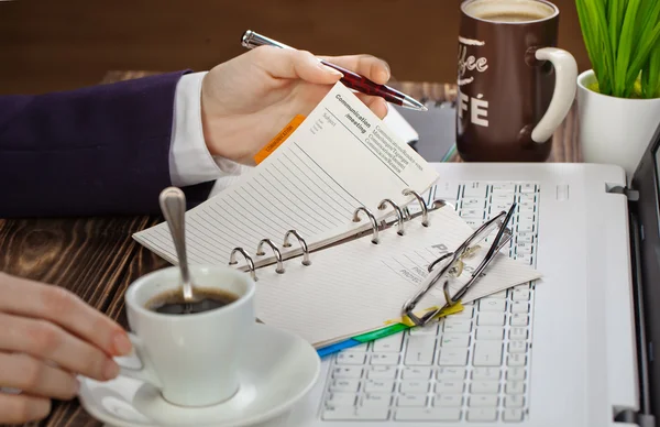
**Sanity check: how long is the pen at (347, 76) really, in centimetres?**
Around 14.1 centimeters long.

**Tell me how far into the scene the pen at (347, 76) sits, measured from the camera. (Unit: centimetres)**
It's roughly 101.1 centimeters from the lens.

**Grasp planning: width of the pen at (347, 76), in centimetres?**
Something like 0.9 centimeters.

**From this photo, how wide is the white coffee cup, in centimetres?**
That'd be about 7.3 centimeters.

